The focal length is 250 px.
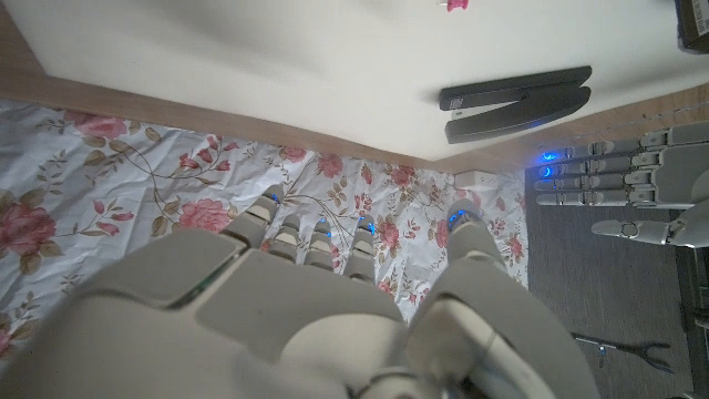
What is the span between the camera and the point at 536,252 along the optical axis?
1.88 metres

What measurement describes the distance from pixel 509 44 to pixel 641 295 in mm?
1979

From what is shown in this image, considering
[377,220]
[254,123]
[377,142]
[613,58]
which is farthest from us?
[377,220]

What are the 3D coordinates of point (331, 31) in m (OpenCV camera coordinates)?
(-0.023, -0.137, 0.208)

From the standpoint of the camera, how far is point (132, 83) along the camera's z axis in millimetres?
258

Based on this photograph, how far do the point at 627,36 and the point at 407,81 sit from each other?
19.5 cm

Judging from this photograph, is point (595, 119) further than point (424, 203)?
No

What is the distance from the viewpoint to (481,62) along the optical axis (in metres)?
0.25

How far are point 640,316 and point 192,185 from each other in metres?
2.21

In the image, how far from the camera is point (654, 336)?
4.452 ft

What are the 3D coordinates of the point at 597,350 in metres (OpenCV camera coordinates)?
(1.496, 0.825, 1.552)

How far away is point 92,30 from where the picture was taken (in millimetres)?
196

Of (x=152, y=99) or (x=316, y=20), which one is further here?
(x=152, y=99)

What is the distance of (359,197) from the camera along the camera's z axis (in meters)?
0.59

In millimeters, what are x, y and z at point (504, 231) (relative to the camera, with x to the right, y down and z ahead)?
(523, 76, 890)

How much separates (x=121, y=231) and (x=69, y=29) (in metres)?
0.27

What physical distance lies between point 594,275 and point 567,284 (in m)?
0.16

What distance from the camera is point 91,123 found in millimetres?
358

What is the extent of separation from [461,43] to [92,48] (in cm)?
32.3

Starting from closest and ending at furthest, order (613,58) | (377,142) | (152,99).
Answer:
(613,58), (152,99), (377,142)

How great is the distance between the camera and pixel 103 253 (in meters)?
0.36

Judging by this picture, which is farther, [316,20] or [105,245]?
[105,245]

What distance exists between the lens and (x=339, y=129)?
0.40 meters
